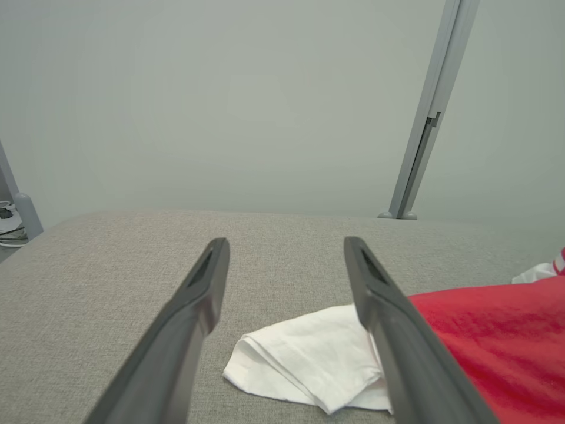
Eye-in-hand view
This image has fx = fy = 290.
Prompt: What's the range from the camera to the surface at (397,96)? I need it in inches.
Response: 25.6

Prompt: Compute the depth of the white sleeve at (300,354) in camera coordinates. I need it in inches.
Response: 8.3

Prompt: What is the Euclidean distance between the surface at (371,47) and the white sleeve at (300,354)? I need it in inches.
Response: 24.8

